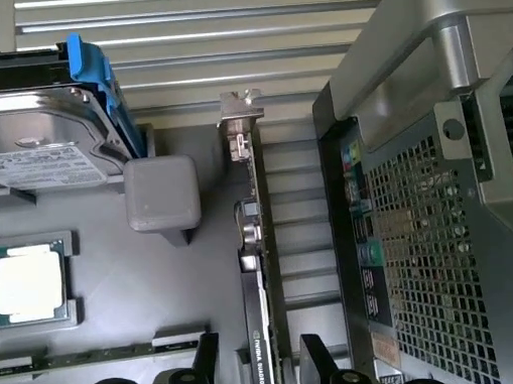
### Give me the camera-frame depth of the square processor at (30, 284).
0.264m.

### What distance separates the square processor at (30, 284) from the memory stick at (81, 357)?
0.059m.

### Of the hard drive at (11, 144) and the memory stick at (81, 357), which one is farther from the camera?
The memory stick.

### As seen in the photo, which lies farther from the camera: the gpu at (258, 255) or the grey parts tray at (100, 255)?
The grey parts tray.

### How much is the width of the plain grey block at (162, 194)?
0.029m.

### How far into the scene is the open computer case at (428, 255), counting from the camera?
0.195m.

